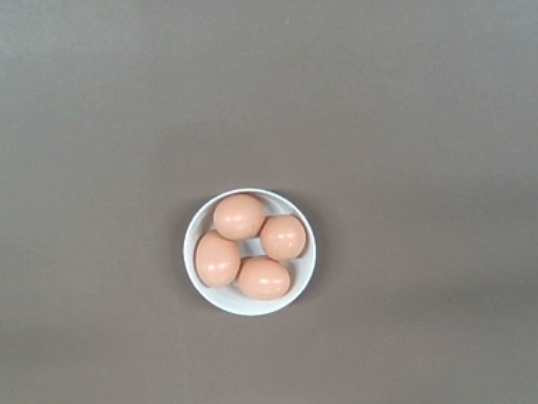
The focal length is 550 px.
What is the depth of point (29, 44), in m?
0.48
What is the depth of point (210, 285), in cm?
50.4
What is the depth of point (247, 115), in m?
0.50
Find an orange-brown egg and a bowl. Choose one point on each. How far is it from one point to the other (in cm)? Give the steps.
Orange-brown egg: pixel (265, 279), depth ≈ 49.8 cm
Bowl: pixel (227, 298), depth ≈ 51.6 cm
Difference across the image ≈ 3.9 cm
Depth difference = 51.6 − 49.8 = 1.8 cm
Straight-line distance = √(difference across the image² + depth difference²) = √(3.9² + 1.8²) = 4.3 cm
